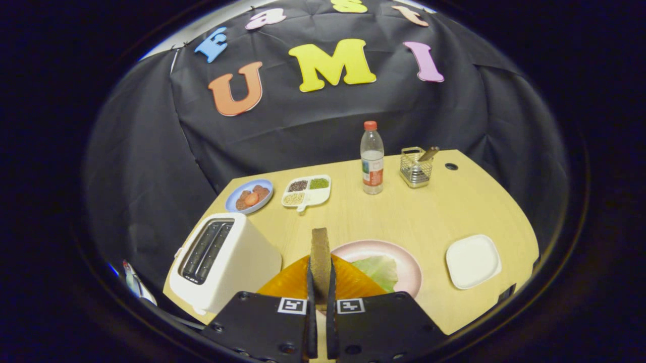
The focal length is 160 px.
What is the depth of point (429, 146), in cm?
75.3
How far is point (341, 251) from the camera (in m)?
0.308
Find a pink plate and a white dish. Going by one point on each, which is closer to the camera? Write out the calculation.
Pink plate: pixel (360, 250), depth ~ 30.7 cm
White dish: pixel (315, 195), depth ~ 50.6 cm
Comparison: 30.7 < 50.6
Closer to the camera: pink plate
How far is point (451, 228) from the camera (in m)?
0.303
